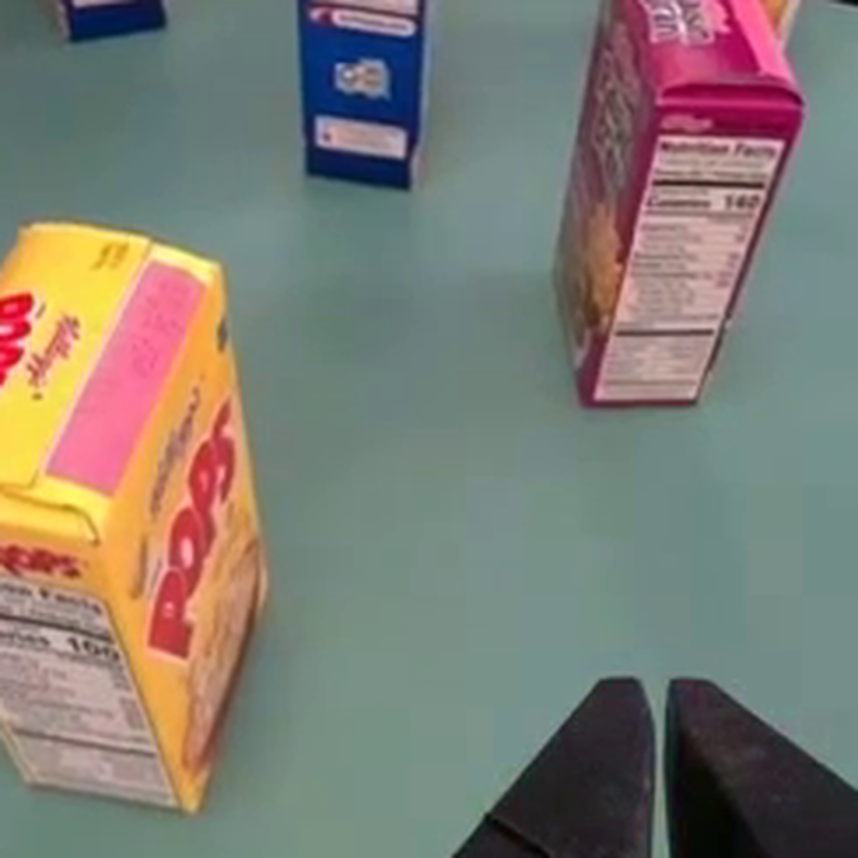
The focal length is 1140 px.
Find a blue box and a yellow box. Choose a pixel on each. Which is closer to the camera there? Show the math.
Blue box: pixel (355, 75), depth ~ 40.5 cm
Yellow box: pixel (61, 499), depth ~ 18.9 cm
Compare the depths: 18.9 < 40.5
Closer: yellow box
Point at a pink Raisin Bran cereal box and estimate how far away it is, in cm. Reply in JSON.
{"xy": [691, 120], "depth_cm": 30.0}
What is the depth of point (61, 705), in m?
0.24
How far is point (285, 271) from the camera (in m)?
0.41
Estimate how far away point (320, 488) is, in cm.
35.2
